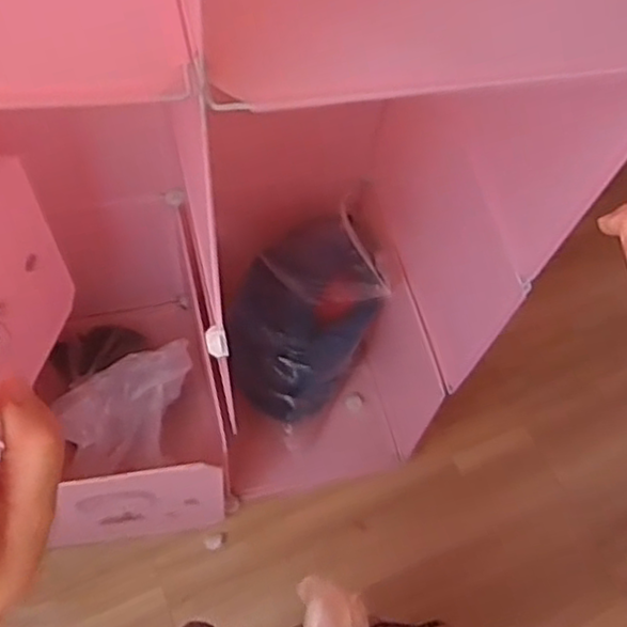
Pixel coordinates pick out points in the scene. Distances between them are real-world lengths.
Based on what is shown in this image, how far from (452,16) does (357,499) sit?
1074 mm

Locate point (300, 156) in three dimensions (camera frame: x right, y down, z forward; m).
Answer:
(-0.023, -0.283, 1.312)

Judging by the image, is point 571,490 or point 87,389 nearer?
point 87,389

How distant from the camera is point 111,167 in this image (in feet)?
4.01

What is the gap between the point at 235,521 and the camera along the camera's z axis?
1.37m

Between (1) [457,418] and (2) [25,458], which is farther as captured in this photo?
(1) [457,418]

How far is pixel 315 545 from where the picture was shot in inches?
56.67

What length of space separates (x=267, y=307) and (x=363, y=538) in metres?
0.54

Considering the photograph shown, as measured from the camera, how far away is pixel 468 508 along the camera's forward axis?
1505mm

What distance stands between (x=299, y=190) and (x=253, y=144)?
0.12 meters

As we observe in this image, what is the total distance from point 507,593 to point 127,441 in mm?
859

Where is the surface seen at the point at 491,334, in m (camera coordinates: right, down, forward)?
(0.248, 0.030, 0.991)

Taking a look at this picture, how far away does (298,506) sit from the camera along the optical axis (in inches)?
56.43

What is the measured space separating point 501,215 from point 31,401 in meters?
0.70

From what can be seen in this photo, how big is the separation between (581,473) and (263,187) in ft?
2.80

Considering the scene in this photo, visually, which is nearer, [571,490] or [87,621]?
[87,621]

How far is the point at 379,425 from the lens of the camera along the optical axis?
4.982 feet

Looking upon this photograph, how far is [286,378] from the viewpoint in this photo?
1384mm

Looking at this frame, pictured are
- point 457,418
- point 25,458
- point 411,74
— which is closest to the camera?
point 25,458

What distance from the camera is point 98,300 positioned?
1.43m

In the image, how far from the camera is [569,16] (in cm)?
57.4

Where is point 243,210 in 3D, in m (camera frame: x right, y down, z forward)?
(-0.141, -0.204, 1.448)

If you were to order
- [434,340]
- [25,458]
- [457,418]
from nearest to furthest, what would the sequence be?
[25,458] → [434,340] → [457,418]
